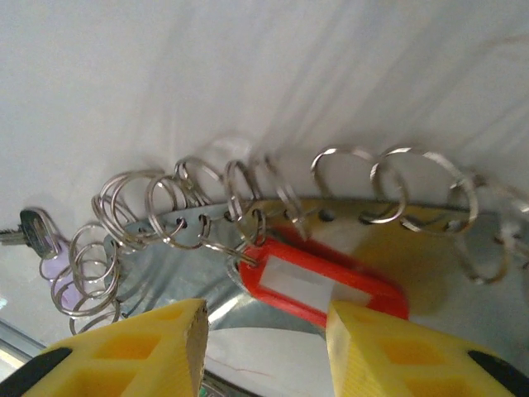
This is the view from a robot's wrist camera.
(1) is the robot's hand on the left or right of the lilac tag at x=54, y=257 in this shot?
1: right 2: left
Solution: 1
(2) In this wrist-camera image, is the red tag at x=318, y=284 closer to the camera than the lilac tag at x=54, y=257 or farther from it?
1: farther 2: closer
Solution: 2
(3) To get to the red tag at x=318, y=284 in this view, which way must the lilac tag at x=54, y=257 slide, left or right?
1: right 2: left
Solution: 1
